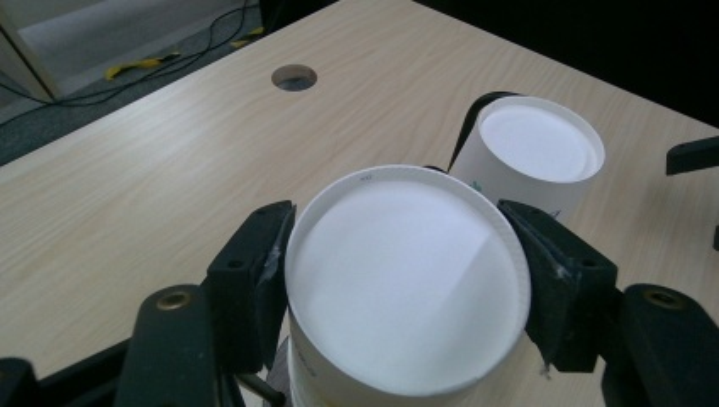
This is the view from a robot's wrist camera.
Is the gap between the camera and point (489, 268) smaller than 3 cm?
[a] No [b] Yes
a
